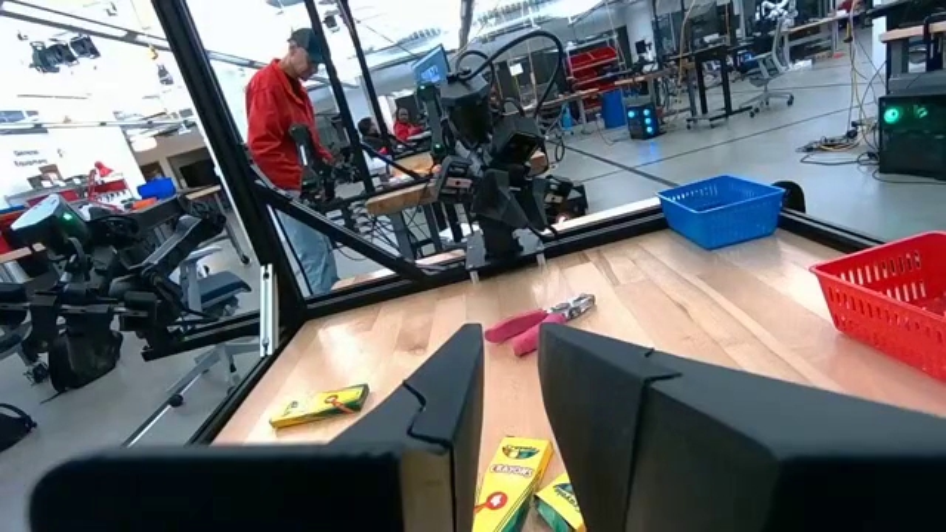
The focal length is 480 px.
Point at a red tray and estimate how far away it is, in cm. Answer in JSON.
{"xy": [881, 303], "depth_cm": 35.0}
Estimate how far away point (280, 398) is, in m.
0.560
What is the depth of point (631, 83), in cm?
485.1
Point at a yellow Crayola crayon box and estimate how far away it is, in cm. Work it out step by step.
Position in the image: (340, 401)
Edges: (274, 415), (365, 396)
Size in pixels = √((365 − 274)² + (415 − 396)²) = 93 px
Actual size ≈ 10.0 cm
Depth = focal length × actual size ÷ size in pixels = 480 × 10.0 ÷ 93 = 51.6 cm
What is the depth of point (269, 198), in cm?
73.5
